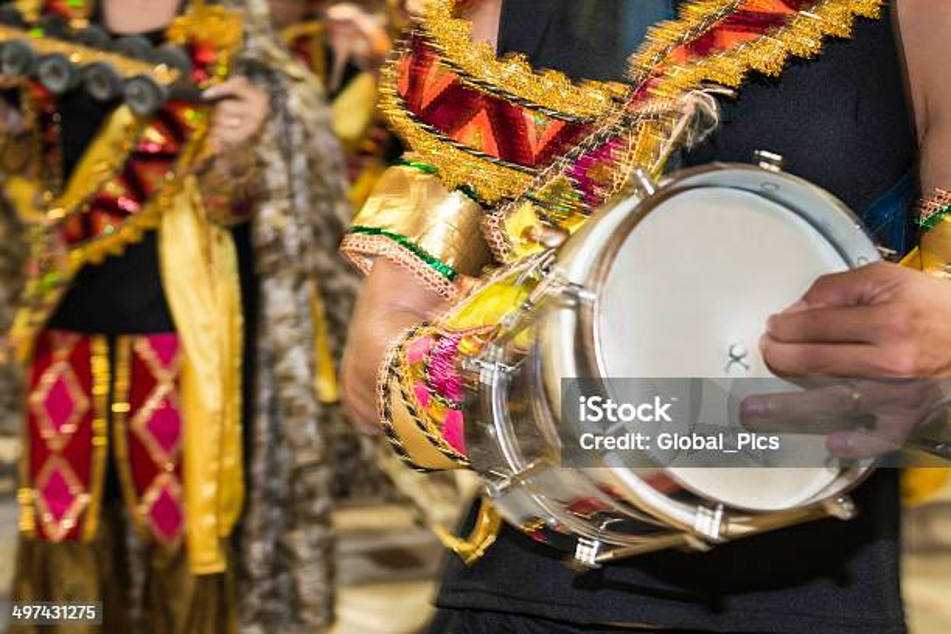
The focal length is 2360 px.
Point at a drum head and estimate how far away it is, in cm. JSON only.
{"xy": [718, 299], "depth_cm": 176.4}
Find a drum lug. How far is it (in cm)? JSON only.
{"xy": [512, 479], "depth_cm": 181.9}
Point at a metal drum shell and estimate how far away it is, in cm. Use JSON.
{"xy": [588, 364], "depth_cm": 170.1}
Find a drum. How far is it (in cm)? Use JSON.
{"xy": [665, 328], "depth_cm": 175.5}
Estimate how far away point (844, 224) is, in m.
1.774
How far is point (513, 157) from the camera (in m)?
2.018
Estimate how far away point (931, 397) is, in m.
1.687
